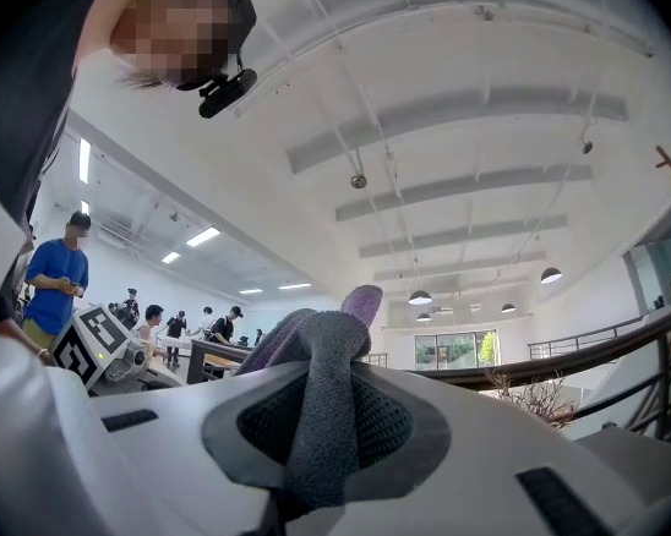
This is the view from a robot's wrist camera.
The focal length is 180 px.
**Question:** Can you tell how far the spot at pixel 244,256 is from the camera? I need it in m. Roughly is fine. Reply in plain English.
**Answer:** The spot at pixel 244,256 sits about 6.0 meters away.

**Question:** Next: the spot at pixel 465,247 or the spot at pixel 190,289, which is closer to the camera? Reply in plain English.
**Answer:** The spot at pixel 465,247.

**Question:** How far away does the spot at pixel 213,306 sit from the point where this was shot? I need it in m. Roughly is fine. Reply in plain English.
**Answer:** I'd estimate 6.3 meters.

